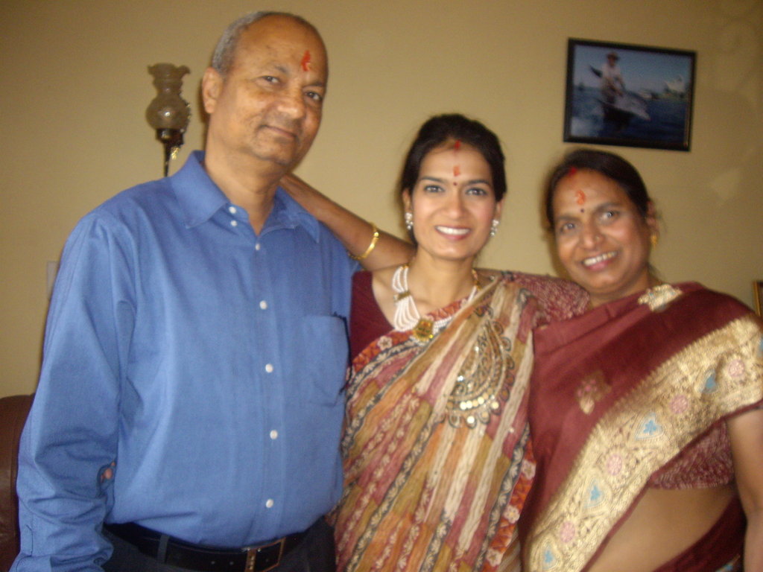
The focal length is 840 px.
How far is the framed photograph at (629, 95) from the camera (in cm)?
233.0
